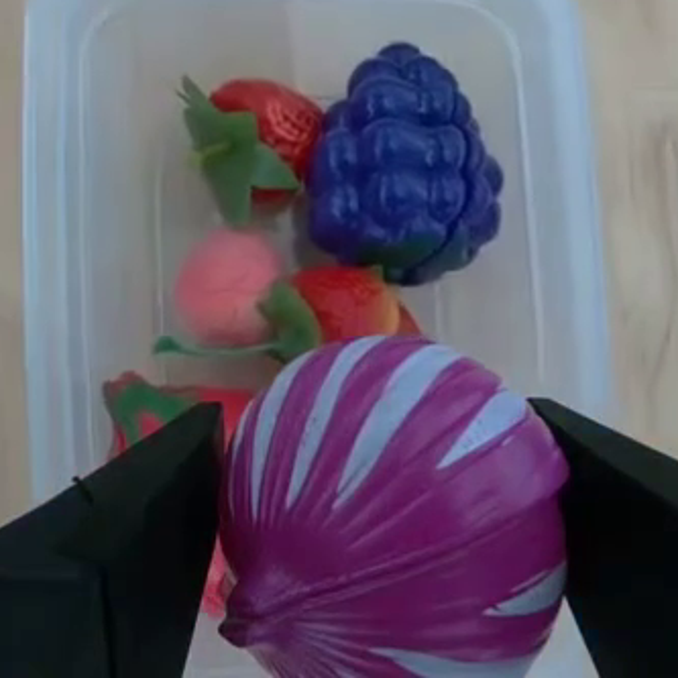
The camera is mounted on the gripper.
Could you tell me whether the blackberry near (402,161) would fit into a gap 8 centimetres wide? Yes.
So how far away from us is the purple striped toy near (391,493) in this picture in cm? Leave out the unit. 8
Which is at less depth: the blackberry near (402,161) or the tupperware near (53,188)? blackberry
